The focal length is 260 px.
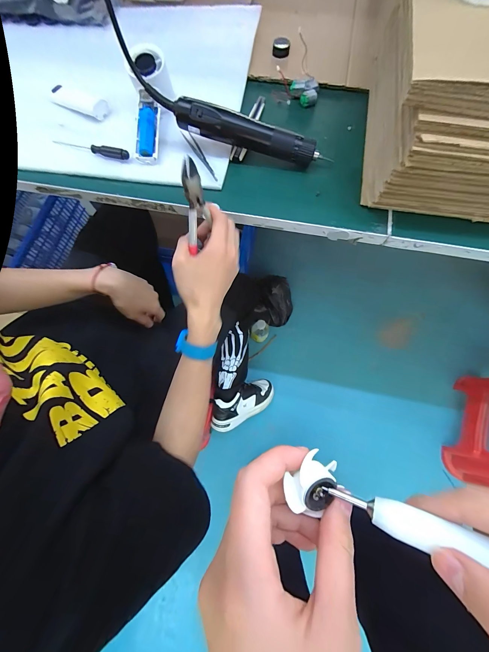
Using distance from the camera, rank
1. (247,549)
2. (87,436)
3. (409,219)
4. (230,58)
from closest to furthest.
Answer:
(247,549) < (87,436) < (409,219) < (230,58)

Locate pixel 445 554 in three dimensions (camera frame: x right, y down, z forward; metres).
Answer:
(0.084, 0.095, 0.107)

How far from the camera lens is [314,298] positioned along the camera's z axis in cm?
112.2

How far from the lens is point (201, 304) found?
1.045 ft

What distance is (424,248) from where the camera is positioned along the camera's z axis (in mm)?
351

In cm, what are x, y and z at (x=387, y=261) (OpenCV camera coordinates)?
(53.4, -24.1, 95.7)

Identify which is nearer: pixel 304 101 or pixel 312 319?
pixel 304 101

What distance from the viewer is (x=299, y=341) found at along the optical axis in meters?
1.139

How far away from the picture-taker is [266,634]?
0.091m

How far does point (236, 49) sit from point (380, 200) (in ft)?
1.283

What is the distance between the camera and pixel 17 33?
481 mm

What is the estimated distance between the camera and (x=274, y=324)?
3.363 feet

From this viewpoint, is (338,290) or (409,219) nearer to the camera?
(409,219)

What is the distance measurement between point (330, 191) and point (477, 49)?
0.665 ft

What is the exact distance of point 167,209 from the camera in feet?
1.258

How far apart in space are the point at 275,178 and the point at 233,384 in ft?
1.931

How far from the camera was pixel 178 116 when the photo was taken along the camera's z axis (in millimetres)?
355

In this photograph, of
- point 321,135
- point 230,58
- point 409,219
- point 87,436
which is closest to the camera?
point 87,436

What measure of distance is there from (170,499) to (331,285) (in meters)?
0.991

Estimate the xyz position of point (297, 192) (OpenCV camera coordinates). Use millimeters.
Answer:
(78, -195, 376)

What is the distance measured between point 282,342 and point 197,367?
2.760 ft

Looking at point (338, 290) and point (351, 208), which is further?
point (338, 290)

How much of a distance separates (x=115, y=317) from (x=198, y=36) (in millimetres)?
545
